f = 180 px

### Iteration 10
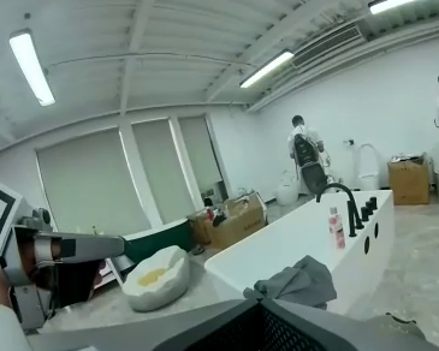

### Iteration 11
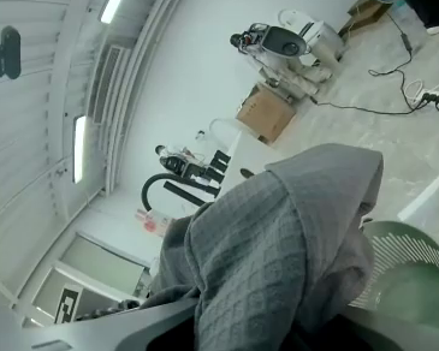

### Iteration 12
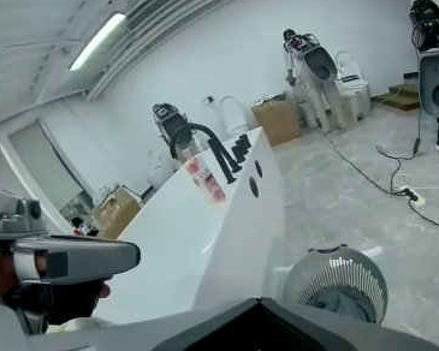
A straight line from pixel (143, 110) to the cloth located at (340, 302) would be 4.3m long.
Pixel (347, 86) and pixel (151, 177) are 3.9m apart.
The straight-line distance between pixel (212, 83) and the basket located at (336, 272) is 3.4m.
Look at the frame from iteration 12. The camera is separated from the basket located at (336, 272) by 0.5m.
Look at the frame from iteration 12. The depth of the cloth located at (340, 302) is 0.4m.
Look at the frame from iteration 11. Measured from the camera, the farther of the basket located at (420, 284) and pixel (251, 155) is pixel (251, 155).
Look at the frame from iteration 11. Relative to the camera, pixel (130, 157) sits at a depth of 4.0m.
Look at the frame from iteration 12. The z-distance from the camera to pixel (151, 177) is 3.9m.
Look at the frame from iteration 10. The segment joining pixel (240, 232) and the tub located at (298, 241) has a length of 1.2m.
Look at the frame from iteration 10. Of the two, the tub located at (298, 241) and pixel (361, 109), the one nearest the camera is the tub located at (298, 241).
